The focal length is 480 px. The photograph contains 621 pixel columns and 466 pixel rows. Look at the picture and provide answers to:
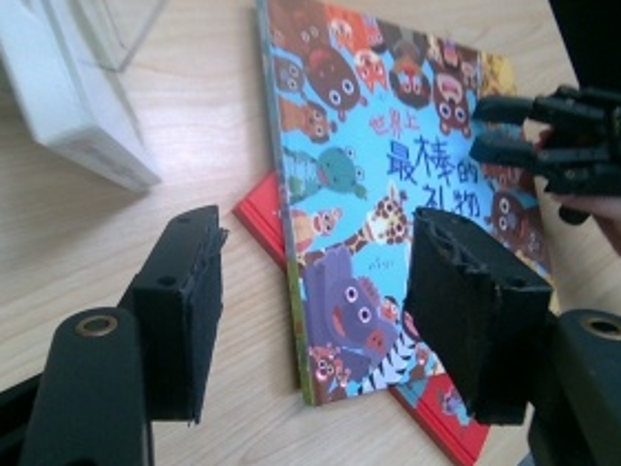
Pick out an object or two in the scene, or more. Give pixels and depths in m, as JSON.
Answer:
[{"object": "picture book", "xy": [365, 193], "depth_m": 0.315}]

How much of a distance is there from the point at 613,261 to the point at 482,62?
0.904ft

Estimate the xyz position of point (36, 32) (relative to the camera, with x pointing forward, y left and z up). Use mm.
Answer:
(118, 71, 52)

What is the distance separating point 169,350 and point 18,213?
0.583 ft

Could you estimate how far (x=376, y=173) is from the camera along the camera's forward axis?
0.324m

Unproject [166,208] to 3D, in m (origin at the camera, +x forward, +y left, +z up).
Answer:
(0.253, 0.078, 0.013)

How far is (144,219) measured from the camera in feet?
0.803

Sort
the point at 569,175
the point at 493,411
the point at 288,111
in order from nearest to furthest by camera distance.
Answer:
the point at 493,411
the point at 288,111
the point at 569,175

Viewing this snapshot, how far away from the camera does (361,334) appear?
289mm

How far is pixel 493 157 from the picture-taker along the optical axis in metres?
0.379

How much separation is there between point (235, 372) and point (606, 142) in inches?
12.39

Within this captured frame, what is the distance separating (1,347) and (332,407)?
0.608ft

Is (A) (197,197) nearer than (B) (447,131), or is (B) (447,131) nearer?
(A) (197,197)

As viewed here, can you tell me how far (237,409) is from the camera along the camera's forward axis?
0.255 meters

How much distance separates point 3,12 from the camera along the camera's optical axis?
0.377 feet

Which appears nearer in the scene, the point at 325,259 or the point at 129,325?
the point at 129,325

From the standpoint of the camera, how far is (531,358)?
0.078m

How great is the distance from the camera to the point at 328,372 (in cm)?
27.0
